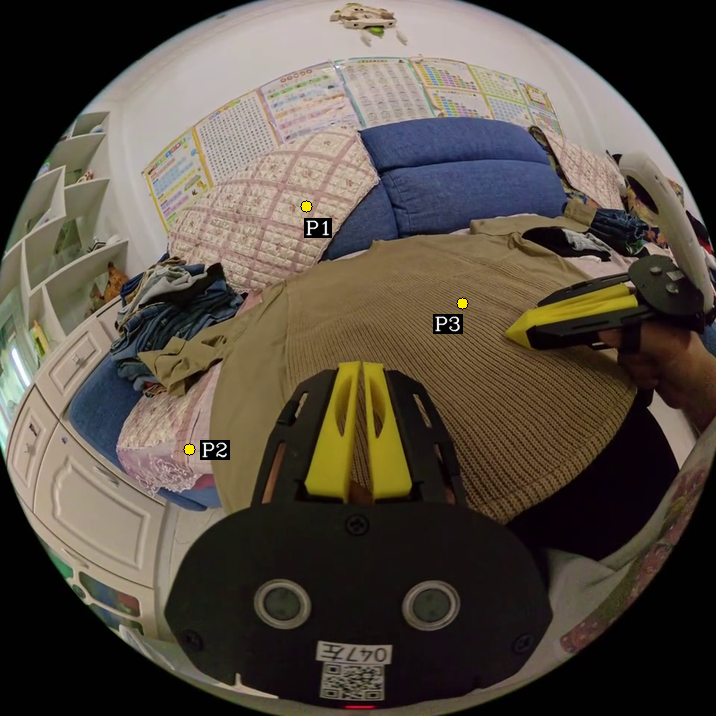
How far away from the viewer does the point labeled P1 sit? ~0.849 m
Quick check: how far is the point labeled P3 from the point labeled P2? ~0.695 m
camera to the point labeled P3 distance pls ~0.407 m
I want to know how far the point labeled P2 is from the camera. ~0.360 m
